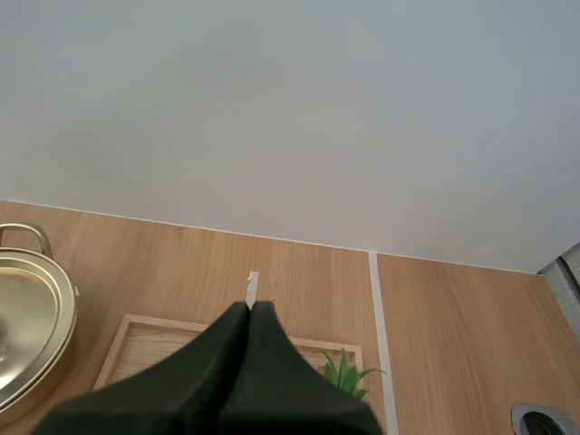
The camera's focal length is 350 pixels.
### Depth estimate for the point at (517, 321), please. Round it. Write numbers in words.
Eighteen inches.

### the point at (79, 135) further than 10 inches from cam
Reply YES or NO.
YES.

### From this vantage point, how far off is the tray at pixel (137, 341)? Round it. Write numbers in words.
Fifteen inches.

### What distance separates the point at (236, 249) from the camera? Round it. Write numbers in words.
Nineteen inches.

### From where this photo was taken, how far away is the point at (215, 282)? Round it. Write numbers in words.
Seventeen inches.

### From where this photo was taken, how far away is the point at (147, 363)? Round it. Write numbers in words.
Fourteen inches.

### Please determine whether the point at (148, 284) is closer to the camera than the point at (343, 96). Reply YES or NO.
NO.

